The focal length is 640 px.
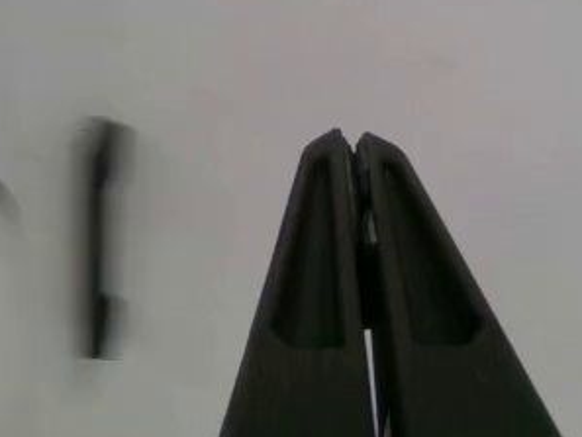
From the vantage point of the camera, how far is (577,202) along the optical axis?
1.198 ft

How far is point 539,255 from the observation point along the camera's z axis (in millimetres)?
391

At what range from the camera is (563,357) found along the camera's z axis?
39.6 centimetres

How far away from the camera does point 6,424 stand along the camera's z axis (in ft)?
2.986

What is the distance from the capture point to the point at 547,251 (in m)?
0.386

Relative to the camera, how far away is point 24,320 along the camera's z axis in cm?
108.1

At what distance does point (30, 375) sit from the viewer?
984mm

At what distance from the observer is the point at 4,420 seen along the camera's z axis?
3.007ft

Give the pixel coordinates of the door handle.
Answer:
(98,242)
